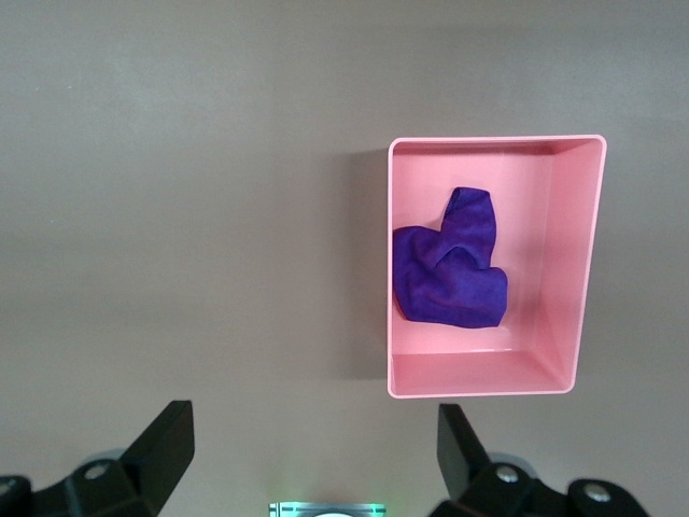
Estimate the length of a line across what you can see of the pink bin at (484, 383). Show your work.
Actual span ≈ 25.1 cm
Edge pixels: (388, 266), (589, 266)
Span in the image = 589 - 388 = 201 px
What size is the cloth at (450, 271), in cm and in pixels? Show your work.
Actual span ≈ 17.8 cm
Edge pixels: (450, 197), (450, 324)
Span in the image = 324 - 197 = 127 px
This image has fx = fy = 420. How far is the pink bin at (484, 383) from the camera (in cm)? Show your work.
Depth = focal length · actual span / span in the image = 420 · 25.1 / 201 = 52.4 cm
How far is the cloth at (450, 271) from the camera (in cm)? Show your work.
Depth = focal length · actual span / span in the image = 420 · 17.8 / 127 = 58.9 cm
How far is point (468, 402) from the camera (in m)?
0.648
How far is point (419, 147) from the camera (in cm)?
53.1
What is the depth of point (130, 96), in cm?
53.2
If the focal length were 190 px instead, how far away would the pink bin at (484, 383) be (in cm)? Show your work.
Depth = focal length · actual span / span in the image = 190 · 25.1 / 201 = 23.7 cm
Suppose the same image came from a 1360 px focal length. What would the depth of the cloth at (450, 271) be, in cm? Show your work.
Depth = focal length · actual span / span in the image = 1360 · 17.8 / 127 = 190.6 cm
